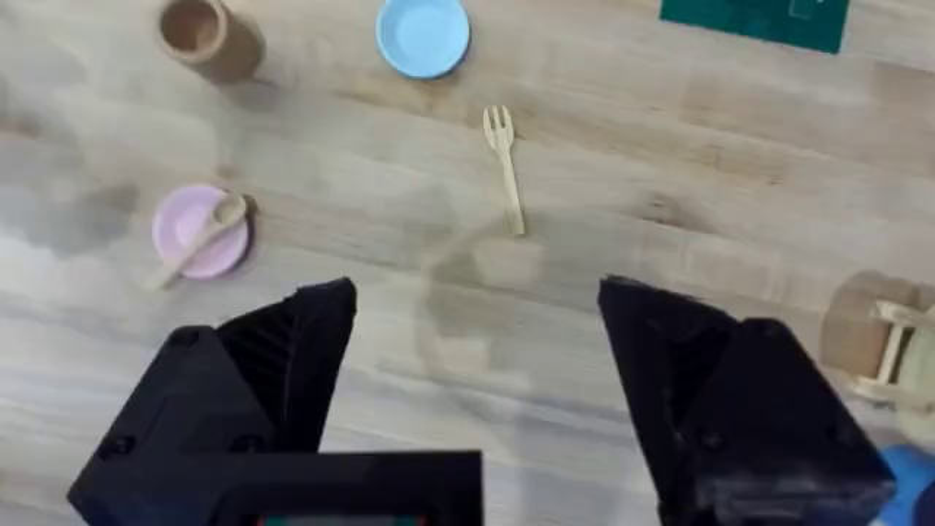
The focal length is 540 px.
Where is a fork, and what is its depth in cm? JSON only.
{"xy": [498, 129], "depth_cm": 46.1}
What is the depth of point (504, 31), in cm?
46.6
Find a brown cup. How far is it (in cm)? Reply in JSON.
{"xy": [209, 38], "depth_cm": 44.2}
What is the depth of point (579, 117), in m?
0.468
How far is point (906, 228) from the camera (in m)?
0.475
